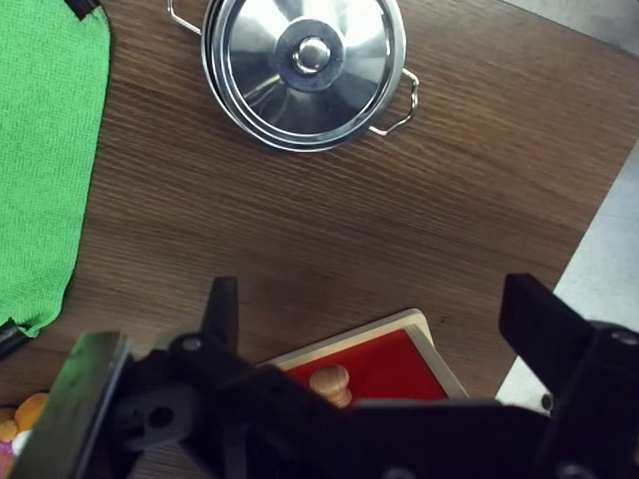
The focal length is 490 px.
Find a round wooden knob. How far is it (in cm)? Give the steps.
Position in the image: (329, 380)
Opposite edges: (316, 371), (350, 393)
Size in the image = √((350 − 316)² + (393 − 371)²) = 40 px
True size ≈ 2.4 cm
Distance = focal length × true size / size in the image = 490 × 2.4 / 40 = 29.4 cm
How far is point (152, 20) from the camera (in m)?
0.27
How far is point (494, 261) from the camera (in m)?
0.34
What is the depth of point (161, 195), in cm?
30.3
